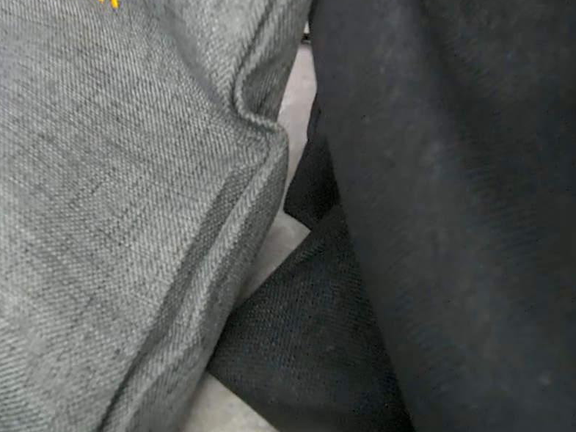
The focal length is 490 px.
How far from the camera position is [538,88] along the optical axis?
91 millimetres

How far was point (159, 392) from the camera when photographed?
110 millimetres

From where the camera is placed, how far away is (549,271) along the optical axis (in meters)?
0.084

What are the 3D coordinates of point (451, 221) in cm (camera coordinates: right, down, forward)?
(2.8, 0.1, 9.1)

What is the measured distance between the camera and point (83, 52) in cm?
13.1

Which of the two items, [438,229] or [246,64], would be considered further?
[246,64]

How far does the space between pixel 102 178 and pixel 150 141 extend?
0.015 meters

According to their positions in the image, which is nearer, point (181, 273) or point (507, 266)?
point (507, 266)

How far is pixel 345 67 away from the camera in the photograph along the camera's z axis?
114mm

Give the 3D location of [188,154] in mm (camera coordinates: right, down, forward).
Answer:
(-27, -15, 125)

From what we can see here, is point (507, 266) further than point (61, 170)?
No

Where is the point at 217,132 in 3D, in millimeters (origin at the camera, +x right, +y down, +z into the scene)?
(-19, -20, 127)

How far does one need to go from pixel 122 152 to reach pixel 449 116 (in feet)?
0.255

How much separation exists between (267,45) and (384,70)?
3.3cm

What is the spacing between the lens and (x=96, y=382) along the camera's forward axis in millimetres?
105

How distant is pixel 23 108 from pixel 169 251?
0.054 metres

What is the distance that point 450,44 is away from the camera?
0.100 metres

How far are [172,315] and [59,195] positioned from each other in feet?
0.131

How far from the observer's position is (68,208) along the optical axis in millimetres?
116

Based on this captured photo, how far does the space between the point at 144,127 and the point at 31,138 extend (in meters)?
0.029

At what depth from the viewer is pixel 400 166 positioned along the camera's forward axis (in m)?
0.098
